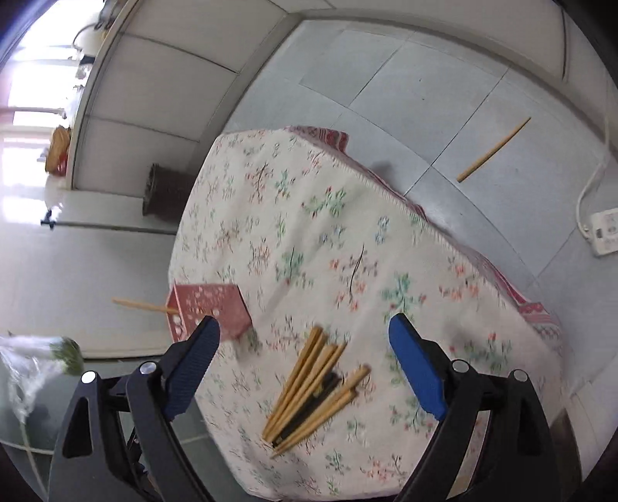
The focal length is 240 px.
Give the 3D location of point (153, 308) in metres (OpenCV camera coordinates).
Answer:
(-0.227, 0.079, 0.299)

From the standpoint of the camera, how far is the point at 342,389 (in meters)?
0.211

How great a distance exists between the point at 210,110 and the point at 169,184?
16.31 inches

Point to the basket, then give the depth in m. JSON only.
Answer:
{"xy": [207, 309], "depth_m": 0.288}

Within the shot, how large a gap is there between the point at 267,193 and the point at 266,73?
0.929m

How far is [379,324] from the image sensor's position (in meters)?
0.193

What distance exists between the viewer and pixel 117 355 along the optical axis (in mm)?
454

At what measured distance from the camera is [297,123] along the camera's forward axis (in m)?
0.676

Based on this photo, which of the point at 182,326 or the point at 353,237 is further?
the point at 182,326

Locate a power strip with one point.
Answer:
[606, 232]

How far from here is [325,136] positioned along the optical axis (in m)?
0.351

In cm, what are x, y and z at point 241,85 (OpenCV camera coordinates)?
(-30.6, -82.3, 90.4)

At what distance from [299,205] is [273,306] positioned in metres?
0.126

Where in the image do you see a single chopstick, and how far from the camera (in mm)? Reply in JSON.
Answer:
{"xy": [492, 151], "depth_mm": 310}

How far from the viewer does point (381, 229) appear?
198 millimetres

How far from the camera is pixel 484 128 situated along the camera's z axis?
12.40 inches

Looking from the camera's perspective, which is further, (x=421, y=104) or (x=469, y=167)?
(x=421, y=104)

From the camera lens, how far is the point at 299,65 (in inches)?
27.57

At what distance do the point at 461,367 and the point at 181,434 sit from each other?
675 mm

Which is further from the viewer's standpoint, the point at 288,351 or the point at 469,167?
the point at 469,167
